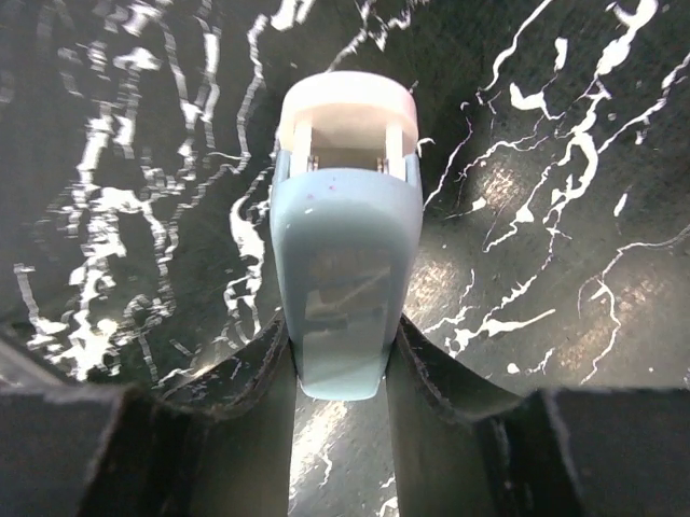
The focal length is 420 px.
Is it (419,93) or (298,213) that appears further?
(419,93)

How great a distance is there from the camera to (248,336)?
25.5cm

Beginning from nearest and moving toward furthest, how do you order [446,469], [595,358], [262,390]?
[446,469] < [262,390] < [595,358]

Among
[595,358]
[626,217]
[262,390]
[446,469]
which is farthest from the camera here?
[595,358]

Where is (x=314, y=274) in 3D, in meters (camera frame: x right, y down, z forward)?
(-0.007, 0.002, 0.084)

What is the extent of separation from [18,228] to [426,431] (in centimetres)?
30.2

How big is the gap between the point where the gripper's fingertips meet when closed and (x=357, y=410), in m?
0.13

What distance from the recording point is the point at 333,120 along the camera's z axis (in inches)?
3.40

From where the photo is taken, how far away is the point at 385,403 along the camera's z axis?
24.9 cm

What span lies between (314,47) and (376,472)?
247 millimetres

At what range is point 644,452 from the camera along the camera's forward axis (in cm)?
3.1

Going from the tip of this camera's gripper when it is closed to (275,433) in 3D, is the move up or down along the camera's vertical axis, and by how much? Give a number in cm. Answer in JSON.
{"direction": "down", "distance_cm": 2.0}

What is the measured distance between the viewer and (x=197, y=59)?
203 mm

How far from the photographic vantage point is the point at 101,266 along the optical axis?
263 millimetres

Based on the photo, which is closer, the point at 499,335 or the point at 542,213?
the point at 542,213

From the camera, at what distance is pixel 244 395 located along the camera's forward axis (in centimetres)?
7.4

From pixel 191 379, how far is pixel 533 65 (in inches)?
10.36

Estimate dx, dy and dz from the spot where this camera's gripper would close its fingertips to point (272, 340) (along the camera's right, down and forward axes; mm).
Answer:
(-18, 1, -41)

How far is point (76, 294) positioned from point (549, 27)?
305 millimetres

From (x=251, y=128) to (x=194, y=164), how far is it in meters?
0.04

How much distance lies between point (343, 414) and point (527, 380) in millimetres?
109

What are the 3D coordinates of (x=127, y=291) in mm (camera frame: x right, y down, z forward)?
(-140, 18, 265)

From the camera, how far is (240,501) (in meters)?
0.07

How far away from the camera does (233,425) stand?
6.1 centimetres

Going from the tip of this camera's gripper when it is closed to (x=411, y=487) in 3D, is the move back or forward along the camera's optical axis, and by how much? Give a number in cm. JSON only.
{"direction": "back", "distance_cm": 5.6}

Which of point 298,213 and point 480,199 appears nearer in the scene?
point 298,213

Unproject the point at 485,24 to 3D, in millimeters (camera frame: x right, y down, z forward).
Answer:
(56, -98, 171)
